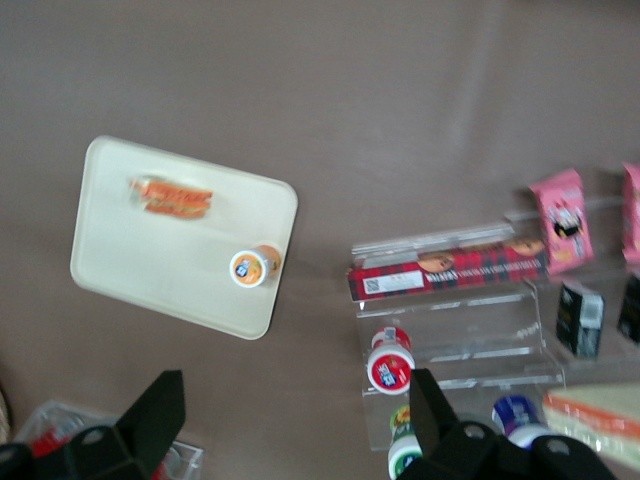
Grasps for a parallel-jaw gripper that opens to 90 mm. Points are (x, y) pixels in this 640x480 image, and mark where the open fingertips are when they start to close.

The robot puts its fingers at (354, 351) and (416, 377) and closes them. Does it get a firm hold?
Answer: Yes

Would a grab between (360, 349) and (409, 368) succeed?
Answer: Yes

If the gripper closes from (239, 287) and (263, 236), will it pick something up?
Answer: Yes

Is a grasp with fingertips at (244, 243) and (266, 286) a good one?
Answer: Yes

